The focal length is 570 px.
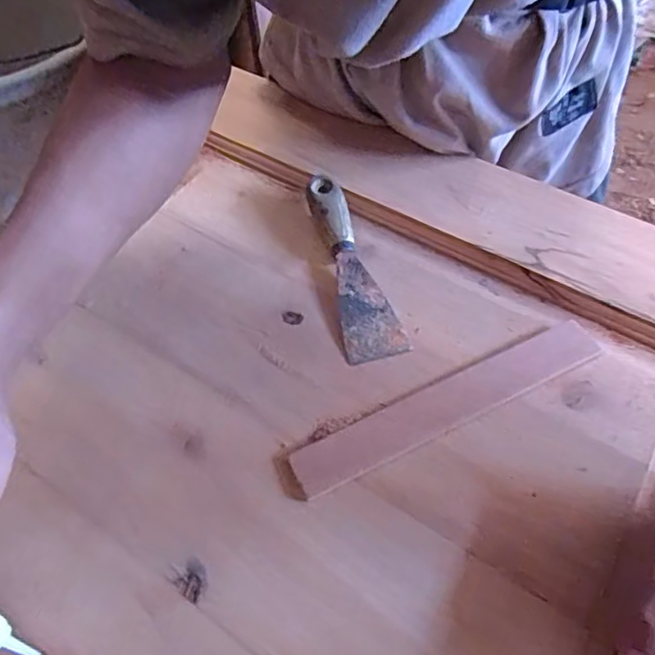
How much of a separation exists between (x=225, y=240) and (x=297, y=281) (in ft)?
0.267

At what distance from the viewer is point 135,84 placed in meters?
0.346

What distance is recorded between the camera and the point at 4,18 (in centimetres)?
54.7

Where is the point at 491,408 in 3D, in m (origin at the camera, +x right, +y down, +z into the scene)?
(0.112, 0.055, 0.389)

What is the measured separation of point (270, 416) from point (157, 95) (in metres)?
0.219

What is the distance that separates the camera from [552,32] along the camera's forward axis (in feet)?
1.422

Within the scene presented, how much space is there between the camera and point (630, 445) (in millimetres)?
373

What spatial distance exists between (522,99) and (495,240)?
120 mm

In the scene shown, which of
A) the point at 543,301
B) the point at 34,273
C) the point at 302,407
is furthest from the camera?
the point at 543,301

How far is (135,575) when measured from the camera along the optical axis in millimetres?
346

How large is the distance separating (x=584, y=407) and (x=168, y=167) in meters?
0.321

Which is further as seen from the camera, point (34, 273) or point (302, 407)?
point (302, 407)

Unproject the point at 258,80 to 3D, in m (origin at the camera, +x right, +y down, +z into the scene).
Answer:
(-0.068, -0.244, 0.561)

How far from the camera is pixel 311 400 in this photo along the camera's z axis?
40.1cm

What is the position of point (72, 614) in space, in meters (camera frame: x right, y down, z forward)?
(-0.143, 0.161, 0.335)

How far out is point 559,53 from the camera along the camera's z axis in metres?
0.451

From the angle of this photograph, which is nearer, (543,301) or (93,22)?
(93,22)

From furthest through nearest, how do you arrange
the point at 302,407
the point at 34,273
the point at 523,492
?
1. the point at 302,407
2. the point at 523,492
3. the point at 34,273

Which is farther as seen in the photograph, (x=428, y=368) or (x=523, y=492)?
(x=428, y=368)

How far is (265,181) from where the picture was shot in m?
0.538

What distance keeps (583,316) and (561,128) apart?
204 millimetres

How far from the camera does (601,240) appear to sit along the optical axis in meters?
0.461

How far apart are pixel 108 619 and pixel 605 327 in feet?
1.256
